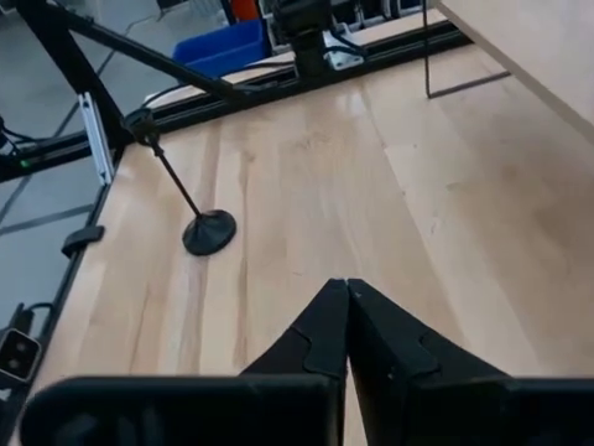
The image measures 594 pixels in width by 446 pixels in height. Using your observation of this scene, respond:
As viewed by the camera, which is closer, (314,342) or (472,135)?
(314,342)

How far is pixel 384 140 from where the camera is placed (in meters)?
0.54

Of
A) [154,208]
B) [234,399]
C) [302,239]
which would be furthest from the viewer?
[154,208]

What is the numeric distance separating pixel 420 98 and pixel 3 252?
98.36 inches

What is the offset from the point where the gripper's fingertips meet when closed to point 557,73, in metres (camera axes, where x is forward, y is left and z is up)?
(0.182, -0.181, 0.130)

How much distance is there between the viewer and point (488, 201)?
415 mm

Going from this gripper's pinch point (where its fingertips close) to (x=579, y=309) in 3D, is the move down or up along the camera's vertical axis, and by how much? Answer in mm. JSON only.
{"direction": "down", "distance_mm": 50}

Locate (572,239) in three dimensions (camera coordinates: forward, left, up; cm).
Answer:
(35.7, -25.2, -1.5)

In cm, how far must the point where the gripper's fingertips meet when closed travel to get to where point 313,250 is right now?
32.6

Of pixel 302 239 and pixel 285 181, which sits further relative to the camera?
pixel 285 181

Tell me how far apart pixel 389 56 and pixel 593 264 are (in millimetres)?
463

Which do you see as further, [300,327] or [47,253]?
[47,253]

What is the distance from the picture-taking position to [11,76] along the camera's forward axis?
4045 mm

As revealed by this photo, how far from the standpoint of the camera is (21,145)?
31.26 inches

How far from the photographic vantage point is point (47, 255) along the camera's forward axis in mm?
2101

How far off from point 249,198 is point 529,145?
34.4 cm

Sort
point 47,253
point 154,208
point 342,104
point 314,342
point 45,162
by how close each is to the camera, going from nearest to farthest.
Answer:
point 314,342 < point 154,208 < point 342,104 < point 45,162 < point 47,253

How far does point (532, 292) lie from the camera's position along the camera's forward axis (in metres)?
0.33

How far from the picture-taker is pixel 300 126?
61.6 cm

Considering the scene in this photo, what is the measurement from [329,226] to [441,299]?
0.495 feet

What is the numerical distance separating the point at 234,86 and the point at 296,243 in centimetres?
37.5

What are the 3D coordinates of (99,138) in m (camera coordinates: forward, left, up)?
(0.663, 0.326, 0.140)

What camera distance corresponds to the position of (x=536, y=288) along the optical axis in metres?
0.34

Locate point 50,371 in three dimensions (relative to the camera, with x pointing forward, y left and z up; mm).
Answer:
(419, 259, -155)

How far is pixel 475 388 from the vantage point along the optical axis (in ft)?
0.13

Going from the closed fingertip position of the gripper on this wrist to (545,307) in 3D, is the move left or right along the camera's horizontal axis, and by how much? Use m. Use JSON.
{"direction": "right", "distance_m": 0.192}

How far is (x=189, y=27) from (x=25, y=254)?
102.36 inches
